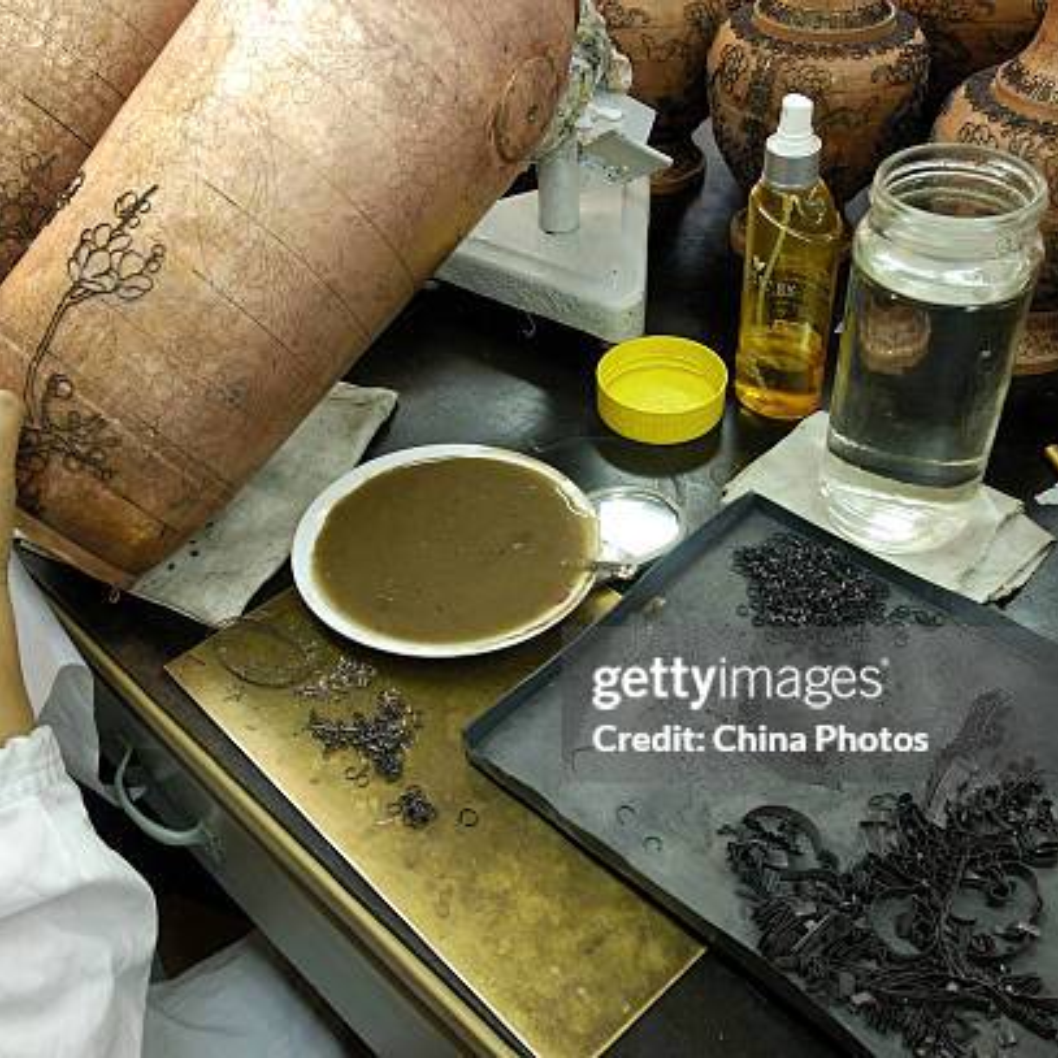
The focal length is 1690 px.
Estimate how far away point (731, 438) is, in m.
0.803
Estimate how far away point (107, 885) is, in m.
0.649
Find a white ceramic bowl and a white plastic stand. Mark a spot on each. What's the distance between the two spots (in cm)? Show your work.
White ceramic bowl: pixel (414, 645), depth ≈ 70.6 cm
White plastic stand: pixel (573, 232), depth ≈ 88.0 cm
Gap across the image ≈ 22.0 cm
Depth gap = 88.0 - 70.6 = 17.4 cm
Total distance = √(gap across the image² + depth gap²) = √(22.0² + 17.4²) = 28.0 cm
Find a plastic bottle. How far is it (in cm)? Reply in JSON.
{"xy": [788, 274], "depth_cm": 79.2}
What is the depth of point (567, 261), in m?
0.863
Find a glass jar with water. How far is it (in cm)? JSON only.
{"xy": [931, 341], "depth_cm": 70.1}
